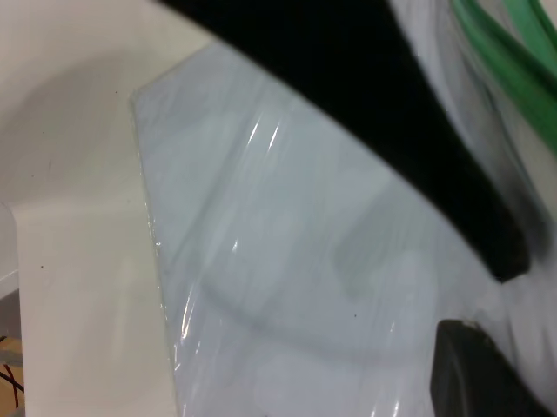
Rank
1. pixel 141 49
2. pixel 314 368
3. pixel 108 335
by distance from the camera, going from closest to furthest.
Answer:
pixel 314 368, pixel 108 335, pixel 141 49

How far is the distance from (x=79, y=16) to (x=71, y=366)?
0.279 metres

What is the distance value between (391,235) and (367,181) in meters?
0.032

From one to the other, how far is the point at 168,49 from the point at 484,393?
0.321 m

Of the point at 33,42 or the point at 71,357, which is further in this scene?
the point at 33,42

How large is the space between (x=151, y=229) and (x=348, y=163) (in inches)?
4.77

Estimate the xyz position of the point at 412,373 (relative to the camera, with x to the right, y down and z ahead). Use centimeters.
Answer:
(5.0, 5.8, 19.3)

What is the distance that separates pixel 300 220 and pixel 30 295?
0.184 m

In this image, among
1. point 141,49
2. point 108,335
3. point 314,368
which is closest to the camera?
point 314,368

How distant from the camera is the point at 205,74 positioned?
333 millimetres

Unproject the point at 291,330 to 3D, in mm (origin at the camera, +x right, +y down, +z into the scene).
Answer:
(8, 54, 243)

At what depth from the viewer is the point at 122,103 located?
36.1 cm

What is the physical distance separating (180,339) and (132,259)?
6.1cm

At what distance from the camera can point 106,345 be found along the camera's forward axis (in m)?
0.287

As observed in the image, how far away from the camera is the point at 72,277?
320 mm

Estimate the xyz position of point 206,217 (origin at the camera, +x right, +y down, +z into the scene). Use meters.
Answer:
(-0.037, 0.003, 0.291)

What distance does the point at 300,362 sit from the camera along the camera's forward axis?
235 mm

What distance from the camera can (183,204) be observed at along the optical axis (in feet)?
0.993

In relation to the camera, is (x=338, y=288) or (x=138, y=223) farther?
(x=138, y=223)

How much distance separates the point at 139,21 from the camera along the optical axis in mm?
385

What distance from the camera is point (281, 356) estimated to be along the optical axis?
241 millimetres

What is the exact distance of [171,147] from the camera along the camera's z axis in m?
0.324
